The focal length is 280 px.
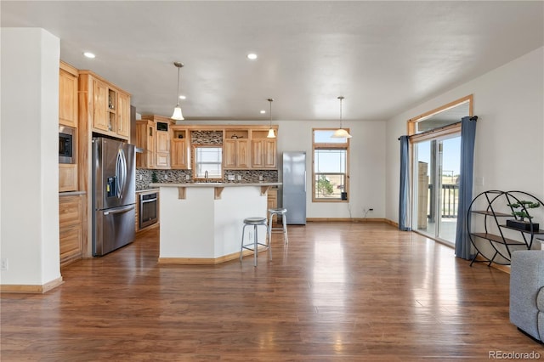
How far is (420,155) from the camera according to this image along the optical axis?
19.7 ft

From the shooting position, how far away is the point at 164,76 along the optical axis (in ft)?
13.9

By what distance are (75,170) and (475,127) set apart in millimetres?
5910

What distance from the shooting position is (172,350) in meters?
1.93

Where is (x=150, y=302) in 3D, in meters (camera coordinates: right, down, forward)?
(-1.18, 1.18, 2.65)

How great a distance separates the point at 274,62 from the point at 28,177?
3.08 metres

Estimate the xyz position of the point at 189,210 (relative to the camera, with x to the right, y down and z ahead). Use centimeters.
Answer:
(-115, 41, 383)

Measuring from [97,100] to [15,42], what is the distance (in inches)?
51.7

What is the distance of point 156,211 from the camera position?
6.46 meters

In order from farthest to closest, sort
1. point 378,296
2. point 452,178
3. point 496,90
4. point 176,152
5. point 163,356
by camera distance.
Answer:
point 176,152 → point 452,178 → point 496,90 → point 378,296 → point 163,356

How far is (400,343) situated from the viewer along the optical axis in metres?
2.02

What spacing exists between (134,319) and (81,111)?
3171 millimetres

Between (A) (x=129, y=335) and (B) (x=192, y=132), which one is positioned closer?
(A) (x=129, y=335)

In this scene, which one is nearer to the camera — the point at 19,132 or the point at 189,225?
the point at 19,132

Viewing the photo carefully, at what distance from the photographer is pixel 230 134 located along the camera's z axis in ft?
24.4

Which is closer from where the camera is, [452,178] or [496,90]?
[496,90]

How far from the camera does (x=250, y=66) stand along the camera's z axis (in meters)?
3.80

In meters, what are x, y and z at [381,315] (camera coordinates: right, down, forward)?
(0.96, 1.18, 2.42)

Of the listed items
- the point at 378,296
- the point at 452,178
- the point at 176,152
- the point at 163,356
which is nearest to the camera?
the point at 163,356

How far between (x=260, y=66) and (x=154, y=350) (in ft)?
11.1

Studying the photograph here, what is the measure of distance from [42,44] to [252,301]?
3.43 m

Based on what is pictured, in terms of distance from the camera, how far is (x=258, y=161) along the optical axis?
724 centimetres

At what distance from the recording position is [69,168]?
386cm
